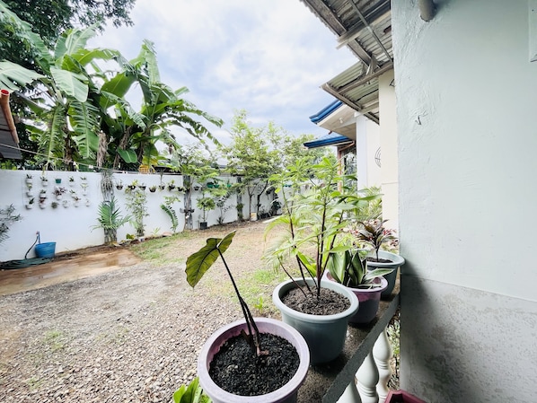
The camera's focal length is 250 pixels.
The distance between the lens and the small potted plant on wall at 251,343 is 76.1cm.
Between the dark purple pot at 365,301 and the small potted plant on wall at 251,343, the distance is 52.7cm.
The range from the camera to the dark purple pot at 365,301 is 103.8cm.
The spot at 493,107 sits 100.6cm from the camera.
